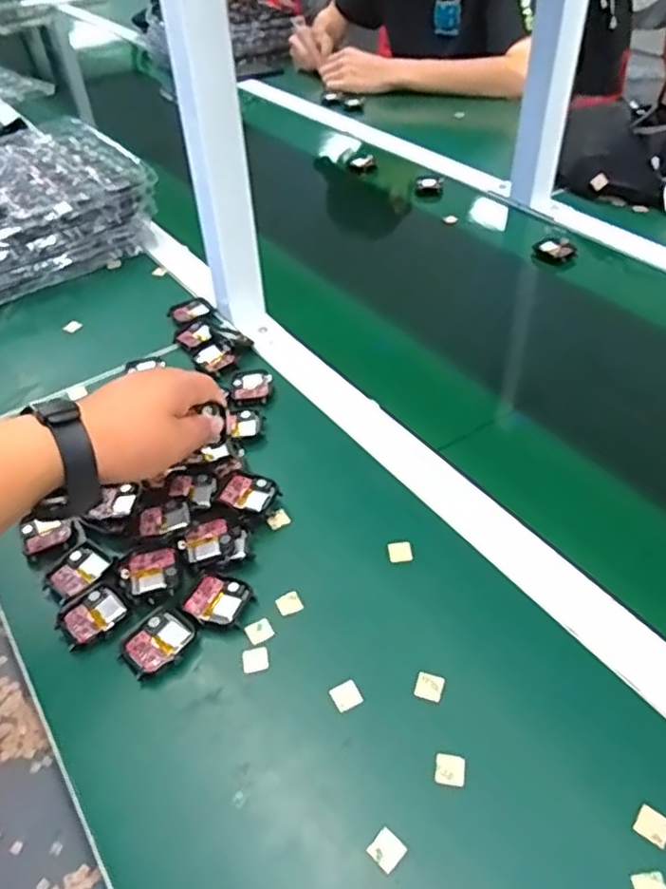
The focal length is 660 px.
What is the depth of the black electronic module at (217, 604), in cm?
45.4
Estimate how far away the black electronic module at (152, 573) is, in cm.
46.5
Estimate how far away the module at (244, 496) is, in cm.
51.5
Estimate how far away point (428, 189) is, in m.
0.944
